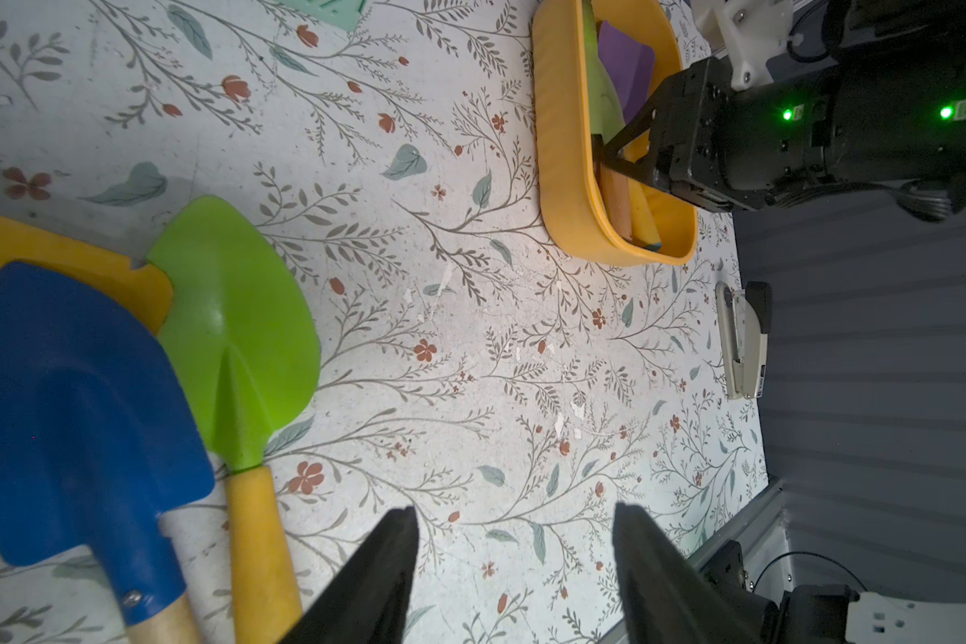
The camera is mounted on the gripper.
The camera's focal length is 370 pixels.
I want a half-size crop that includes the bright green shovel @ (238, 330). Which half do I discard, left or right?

right

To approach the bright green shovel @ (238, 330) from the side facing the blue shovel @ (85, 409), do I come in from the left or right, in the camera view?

left

